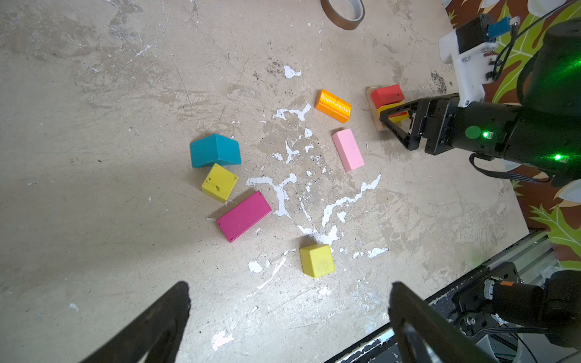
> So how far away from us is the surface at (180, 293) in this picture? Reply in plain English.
In camera coordinates, the surface at (180, 293) has a depth of 9cm.
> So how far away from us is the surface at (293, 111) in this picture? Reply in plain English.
In camera coordinates, the surface at (293, 111) has a depth of 31cm.
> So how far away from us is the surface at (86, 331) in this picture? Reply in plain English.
In camera coordinates, the surface at (86, 331) has a depth of 18cm.
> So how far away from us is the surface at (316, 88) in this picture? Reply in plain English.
In camera coordinates, the surface at (316, 88) has a depth of 34cm.
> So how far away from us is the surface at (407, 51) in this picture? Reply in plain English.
In camera coordinates, the surface at (407, 51) has a depth of 46cm.
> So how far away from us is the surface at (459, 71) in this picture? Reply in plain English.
In camera coordinates, the surface at (459, 71) has a depth of 25cm.
